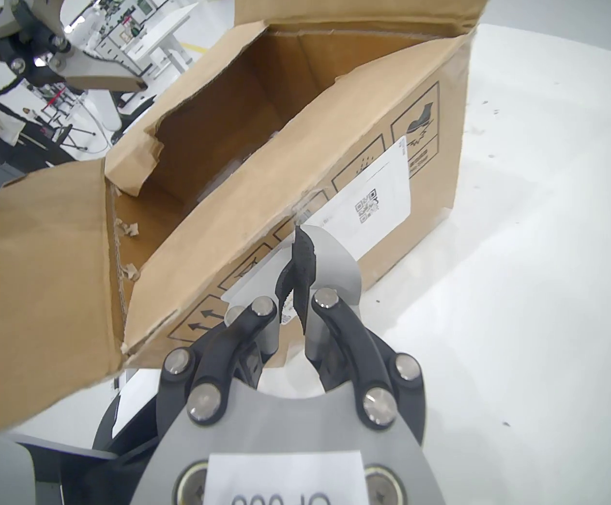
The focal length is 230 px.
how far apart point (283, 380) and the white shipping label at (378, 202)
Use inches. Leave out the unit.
7.8
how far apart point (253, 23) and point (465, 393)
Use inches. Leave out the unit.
15.5
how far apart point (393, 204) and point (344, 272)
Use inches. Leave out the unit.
3.4
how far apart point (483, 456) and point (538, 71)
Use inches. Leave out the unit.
15.5
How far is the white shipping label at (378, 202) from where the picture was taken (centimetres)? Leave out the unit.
14.8
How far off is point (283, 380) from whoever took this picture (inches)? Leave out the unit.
9.4
